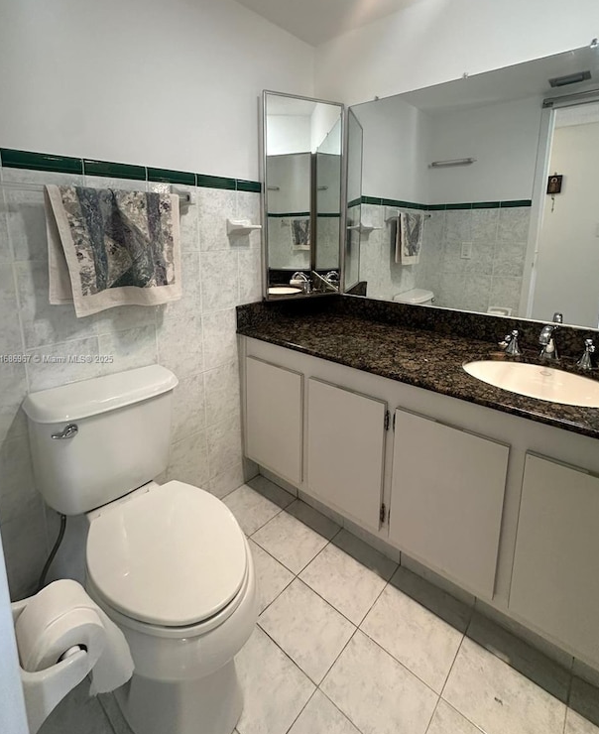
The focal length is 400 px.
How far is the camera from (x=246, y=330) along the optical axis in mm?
1858

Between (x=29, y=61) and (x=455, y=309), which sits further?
(x=455, y=309)

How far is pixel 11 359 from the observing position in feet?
3.99

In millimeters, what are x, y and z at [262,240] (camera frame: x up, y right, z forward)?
(592, -173, 1865)

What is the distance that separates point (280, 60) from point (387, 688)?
242 cm

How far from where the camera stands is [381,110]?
178cm

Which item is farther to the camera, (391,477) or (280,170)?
(280,170)

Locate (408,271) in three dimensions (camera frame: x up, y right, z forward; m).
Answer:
(0.44, 0.50, 1.84)

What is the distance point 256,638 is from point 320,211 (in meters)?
1.81

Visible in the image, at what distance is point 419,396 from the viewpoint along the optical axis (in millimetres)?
1288

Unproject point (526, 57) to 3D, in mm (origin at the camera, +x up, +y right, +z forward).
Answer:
(1074, 785, 1357)

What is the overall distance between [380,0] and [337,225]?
0.87m

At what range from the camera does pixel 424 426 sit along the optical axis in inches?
50.5

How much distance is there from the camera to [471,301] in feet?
5.48

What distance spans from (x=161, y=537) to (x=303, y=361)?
819mm

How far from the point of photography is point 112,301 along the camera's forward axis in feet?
4.38

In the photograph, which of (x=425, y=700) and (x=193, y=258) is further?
(x=193, y=258)

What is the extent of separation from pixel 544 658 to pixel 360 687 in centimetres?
60

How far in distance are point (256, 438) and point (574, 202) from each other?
5.25 ft

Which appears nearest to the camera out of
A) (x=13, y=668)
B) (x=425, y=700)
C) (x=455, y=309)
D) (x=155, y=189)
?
(x=13, y=668)

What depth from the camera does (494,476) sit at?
3.80ft

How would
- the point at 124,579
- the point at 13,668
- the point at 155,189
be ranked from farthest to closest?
the point at 155,189 > the point at 124,579 > the point at 13,668

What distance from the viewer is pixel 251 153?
174 centimetres
